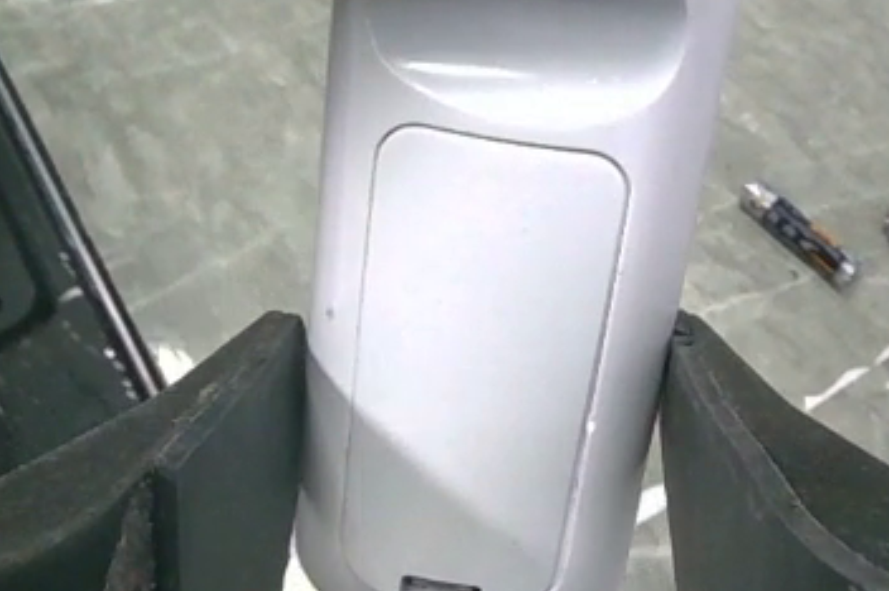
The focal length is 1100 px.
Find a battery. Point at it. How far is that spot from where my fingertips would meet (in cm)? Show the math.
Where the fingertips would meet: at (480, 337), depth ≈ 14.9 cm
Battery: at (766, 205), depth ≈ 34.4 cm
Forward = object depth - fingertip depth = 34.4 - 14.9 = 19.5 cm
Right of the fingertips ≈ 8.2 cm
Down from the fingertips ≈ -1.7 cm
Straight-line distance = sqrt(forward^2 + right^2 + down^2) = sqrt(19.5^2 + 8.2^2 + (-1.7)^2) = 21.2 cm
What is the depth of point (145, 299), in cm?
36.3
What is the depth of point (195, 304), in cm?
36.1
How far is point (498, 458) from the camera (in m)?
0.127
